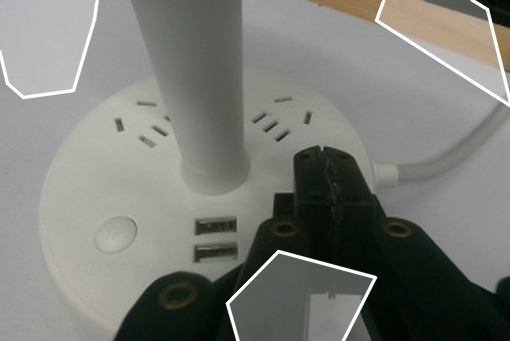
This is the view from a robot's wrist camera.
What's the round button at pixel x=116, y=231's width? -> 1.2 centimeters
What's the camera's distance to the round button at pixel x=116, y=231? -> 10.2 centimeters
